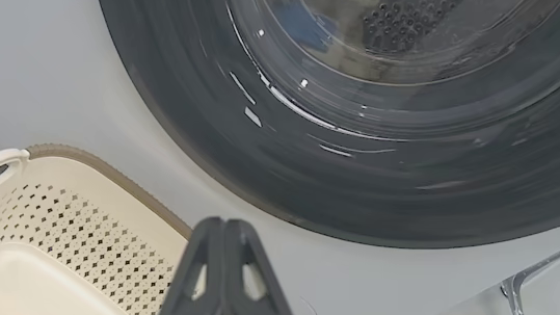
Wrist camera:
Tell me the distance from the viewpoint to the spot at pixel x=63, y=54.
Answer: The spot at pixel x=63, y=54 sits about 42.0 centimetres away.
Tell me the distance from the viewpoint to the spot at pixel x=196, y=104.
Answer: The spot at pixel x=196, y=104 sits about 39.7 centimetres away.
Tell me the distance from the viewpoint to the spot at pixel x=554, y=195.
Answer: The spot at pixel x=554, y=195 sits about 38.5 centimetres away.
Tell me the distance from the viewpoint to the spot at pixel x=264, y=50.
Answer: The spot at pixel x=264, y=50 sits about 41.0 centimetres away.
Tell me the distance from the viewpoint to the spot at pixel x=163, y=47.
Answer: The spot at pixel x=163, y=47 sits about 37.4 centimetres away.
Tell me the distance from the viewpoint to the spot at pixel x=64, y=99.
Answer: The spot at pixel x=64, y=99 sits about 44.3 centimetres away.
